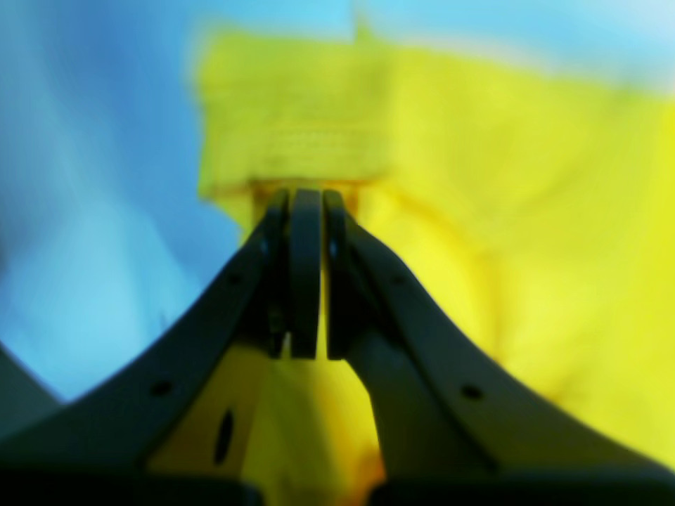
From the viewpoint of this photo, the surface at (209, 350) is 6.3 cm away.
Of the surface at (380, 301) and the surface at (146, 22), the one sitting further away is the surface at (146, 22).
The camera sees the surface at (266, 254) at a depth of 9.1 cm.
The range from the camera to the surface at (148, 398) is 5.4 cm.
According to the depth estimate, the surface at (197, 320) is 7.1 cm from the camera.
